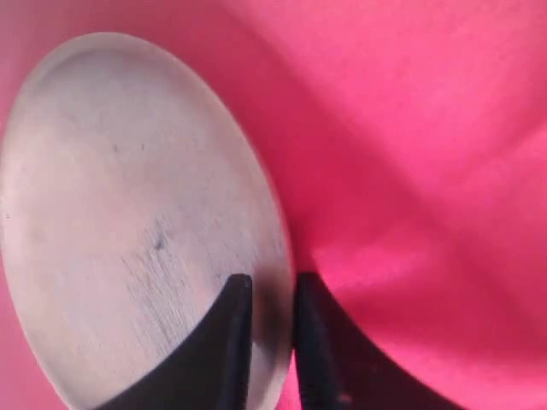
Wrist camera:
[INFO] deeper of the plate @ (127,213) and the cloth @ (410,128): plate
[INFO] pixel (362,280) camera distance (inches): 4.0
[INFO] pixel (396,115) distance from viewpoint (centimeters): 9.2
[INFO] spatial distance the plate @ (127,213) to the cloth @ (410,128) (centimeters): 9.1
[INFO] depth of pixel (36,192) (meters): 0.155
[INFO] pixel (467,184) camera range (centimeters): 8.8
